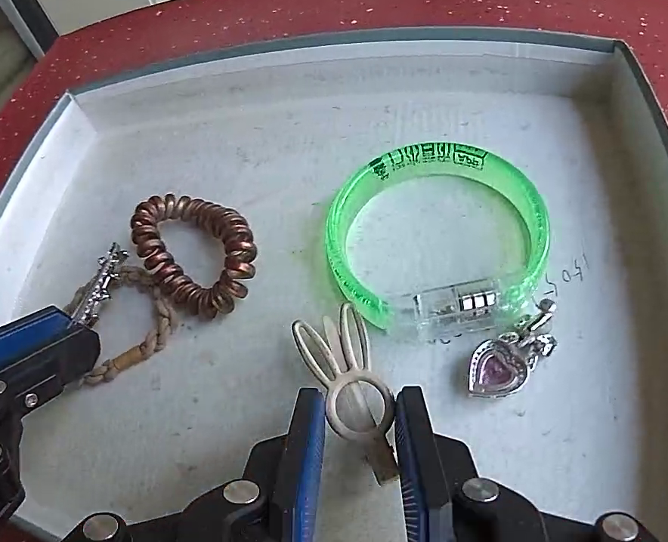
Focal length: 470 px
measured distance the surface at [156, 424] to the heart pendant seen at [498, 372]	116 mm
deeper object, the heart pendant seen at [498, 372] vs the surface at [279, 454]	the heart pendant seen at [498, 372]
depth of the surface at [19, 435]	109 mm
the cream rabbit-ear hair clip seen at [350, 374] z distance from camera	131 mm
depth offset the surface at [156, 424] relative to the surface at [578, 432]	30 mm
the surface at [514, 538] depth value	60 mm
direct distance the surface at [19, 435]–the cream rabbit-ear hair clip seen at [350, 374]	103 mm
